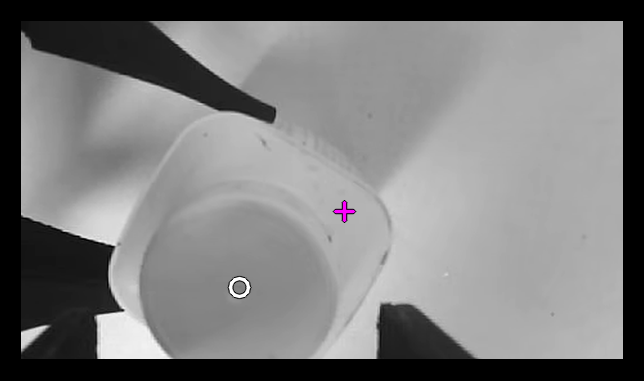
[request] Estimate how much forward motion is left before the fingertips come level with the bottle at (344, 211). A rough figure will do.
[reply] 3 cm.
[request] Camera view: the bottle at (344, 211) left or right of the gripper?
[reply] Right.
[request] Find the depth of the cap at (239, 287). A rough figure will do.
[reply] 12 cm.
